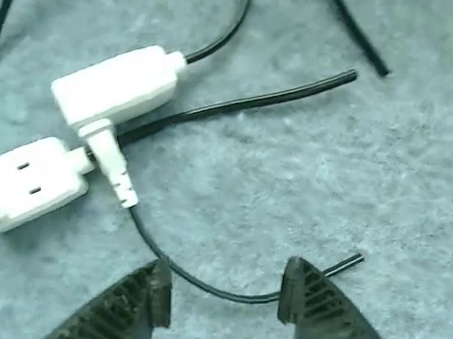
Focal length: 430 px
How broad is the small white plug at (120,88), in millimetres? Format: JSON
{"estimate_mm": 25}

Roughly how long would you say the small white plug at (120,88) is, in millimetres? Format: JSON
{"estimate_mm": 55}

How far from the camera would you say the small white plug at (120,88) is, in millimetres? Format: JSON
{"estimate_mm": 174}

